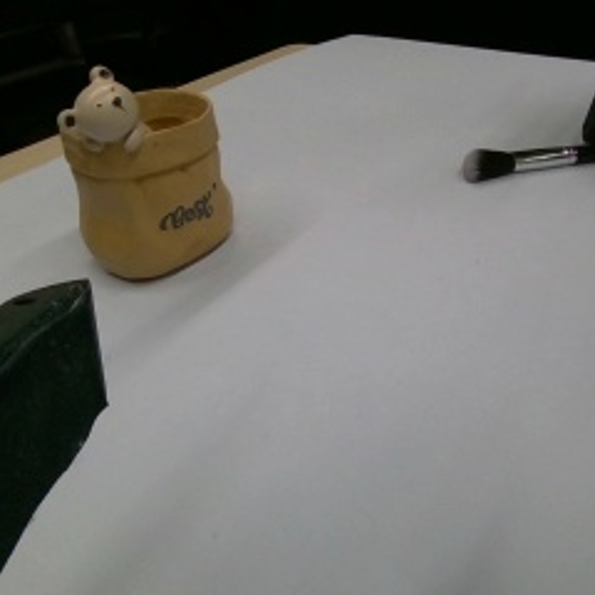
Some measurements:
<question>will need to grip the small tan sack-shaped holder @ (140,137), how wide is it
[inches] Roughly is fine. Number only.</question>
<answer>3</answer>
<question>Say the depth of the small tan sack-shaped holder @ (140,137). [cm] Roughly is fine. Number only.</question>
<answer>25</answer>
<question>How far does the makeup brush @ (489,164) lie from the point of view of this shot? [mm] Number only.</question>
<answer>355</answer>
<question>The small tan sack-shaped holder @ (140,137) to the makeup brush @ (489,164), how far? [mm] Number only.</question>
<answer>223</answer>
